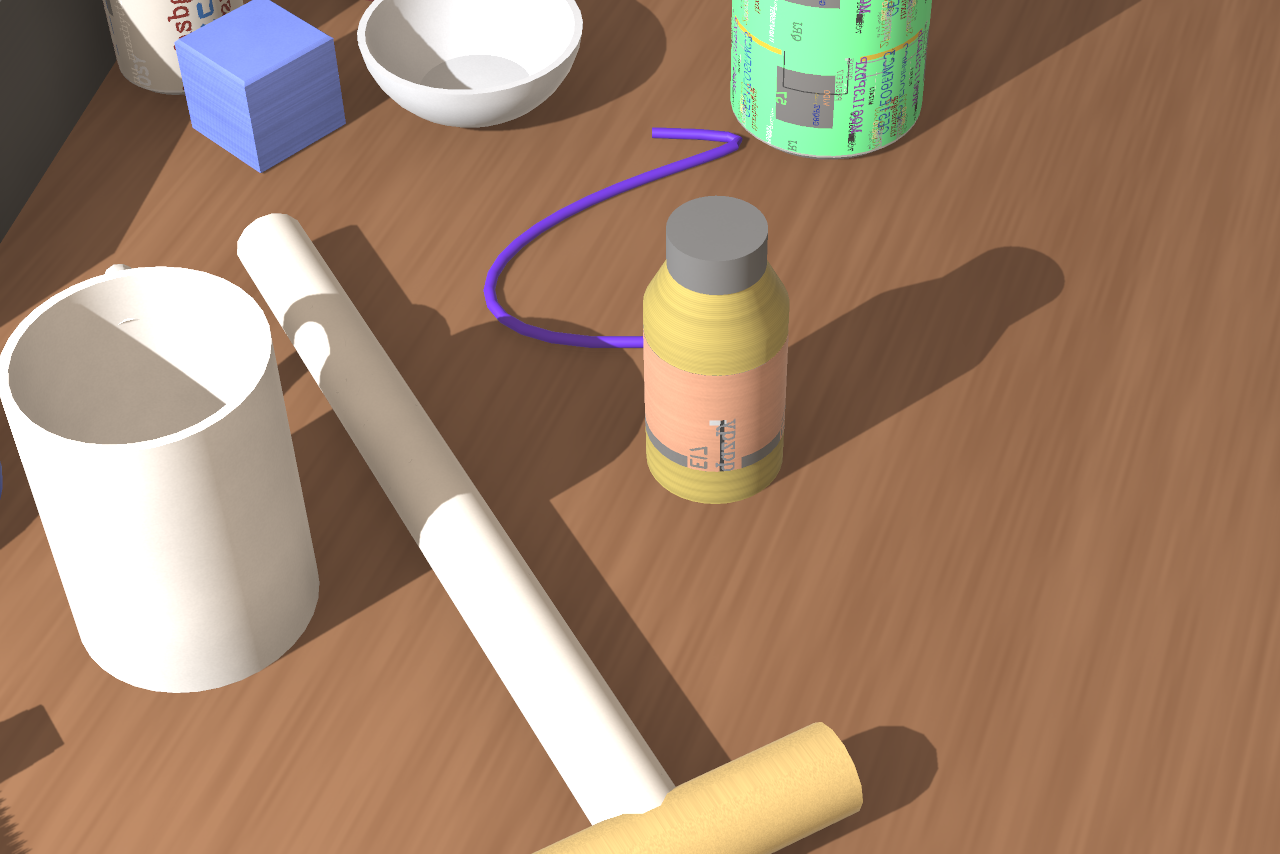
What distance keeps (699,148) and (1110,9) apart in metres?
0.19

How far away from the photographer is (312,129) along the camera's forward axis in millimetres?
787

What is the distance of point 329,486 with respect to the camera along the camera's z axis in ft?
2.18

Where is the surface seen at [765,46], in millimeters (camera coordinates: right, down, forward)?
(46, -139, 751)

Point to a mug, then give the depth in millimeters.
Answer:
(175, 512), 554 millimeters

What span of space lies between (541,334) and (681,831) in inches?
8.77

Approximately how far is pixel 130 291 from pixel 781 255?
25.0 cm

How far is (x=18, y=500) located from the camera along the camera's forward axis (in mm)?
662

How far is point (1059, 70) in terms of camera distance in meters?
0.82

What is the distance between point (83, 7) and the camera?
2.617 feet

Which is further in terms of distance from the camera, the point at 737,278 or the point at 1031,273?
the point at 1031,273

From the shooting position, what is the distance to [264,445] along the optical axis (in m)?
0.56

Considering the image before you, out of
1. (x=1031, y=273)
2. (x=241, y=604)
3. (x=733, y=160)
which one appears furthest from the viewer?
(x=733, y=160)

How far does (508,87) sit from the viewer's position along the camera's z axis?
762mm

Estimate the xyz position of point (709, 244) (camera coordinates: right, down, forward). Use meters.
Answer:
(0.020, -0.053, 0.599)

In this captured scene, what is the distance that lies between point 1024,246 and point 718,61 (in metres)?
0.16

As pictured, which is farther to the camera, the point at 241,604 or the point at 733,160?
the point at 733,160

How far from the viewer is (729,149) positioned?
2.559ft
